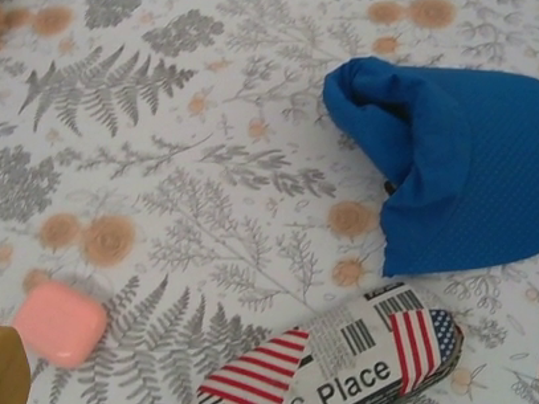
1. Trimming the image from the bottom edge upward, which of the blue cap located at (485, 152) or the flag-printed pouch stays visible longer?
the blue cap
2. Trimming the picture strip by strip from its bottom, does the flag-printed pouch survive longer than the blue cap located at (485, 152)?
no
